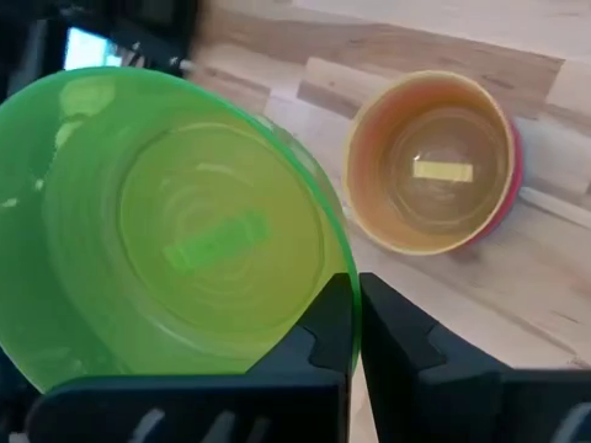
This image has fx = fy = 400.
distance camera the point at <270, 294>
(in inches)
5 in.

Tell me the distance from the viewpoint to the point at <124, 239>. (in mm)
139 mm.

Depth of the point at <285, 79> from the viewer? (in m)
0.44 m.

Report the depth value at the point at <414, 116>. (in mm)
298 mm.

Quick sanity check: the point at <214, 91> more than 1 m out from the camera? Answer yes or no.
No.

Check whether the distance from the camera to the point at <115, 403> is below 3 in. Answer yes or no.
Yes.

